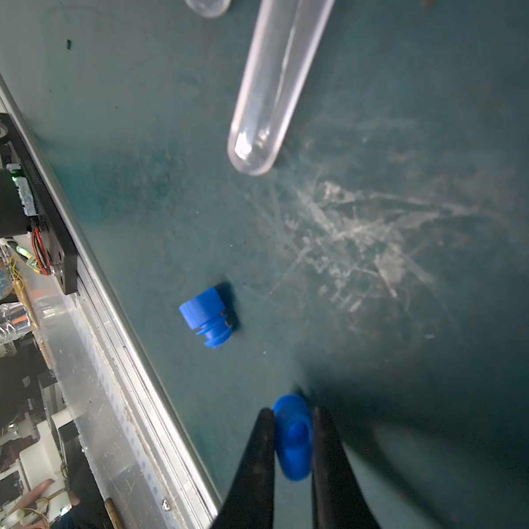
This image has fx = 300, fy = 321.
[request] I want to point straight at the loose stopper located at [205, 322]. In my camera view, up or down?
[reply] To be aimed dead at the loose stopper located at [205, 322], I should move in my camera view up.
[request] Is the gripper going to be short of the loose stopper located at [205, 322] even after moving 5.7 cm in the direction it points? Reply YES or NO.
[reply] NO
[request] can u tell if the loose stopper located at [205, 322] is left or right of gripper
[reply] Relative to the gripper, the loose stopper located at [205, 322] is on the left.
[request] gap between jaw tips and the blue stopper located at [295, 453], in cm?
[reply] The straight-line distance between the gripper tips and the blue stopper located at [295, 453] is 1.1 cm.
